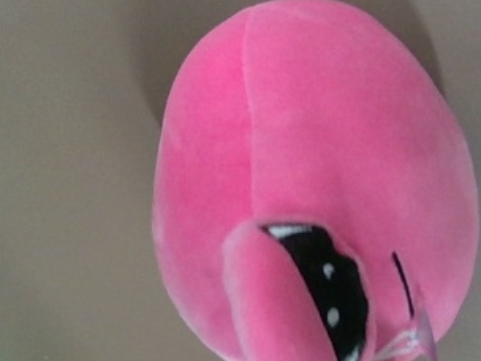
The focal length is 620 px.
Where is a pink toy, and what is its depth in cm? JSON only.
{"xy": [315, 225], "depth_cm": 19.2}
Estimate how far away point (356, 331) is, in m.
0.186
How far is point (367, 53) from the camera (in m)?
0.235
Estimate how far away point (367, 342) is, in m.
0.191
